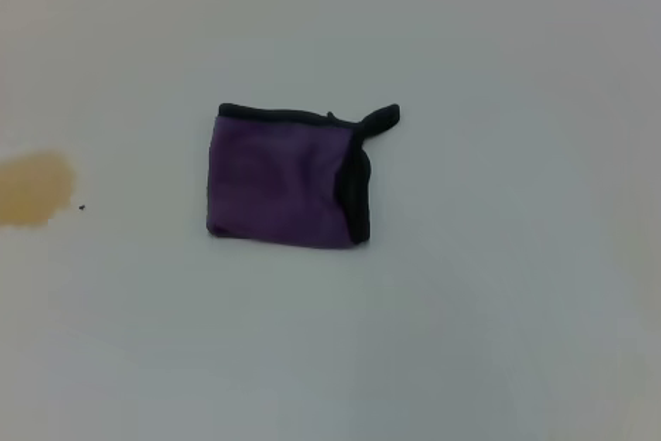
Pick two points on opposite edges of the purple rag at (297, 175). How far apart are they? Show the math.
Physical size ≈ 11.4 cm
Edges: (208, 175), (369, 176)
Size in the image = √((369 - 208)² + (176 - 175)²) = 161 px
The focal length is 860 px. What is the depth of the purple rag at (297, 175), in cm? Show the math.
Depth = focal length × physical size / size in the image = 860 × 11.4 / 161 = 60.9 cm
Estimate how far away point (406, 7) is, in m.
0.705
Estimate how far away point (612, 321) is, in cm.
55.9
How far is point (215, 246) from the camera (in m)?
0.583
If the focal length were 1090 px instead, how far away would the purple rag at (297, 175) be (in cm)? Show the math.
Depth = focal length × physical size / size in the image = 1090 × 11.4 / 161 = 77.2 cm
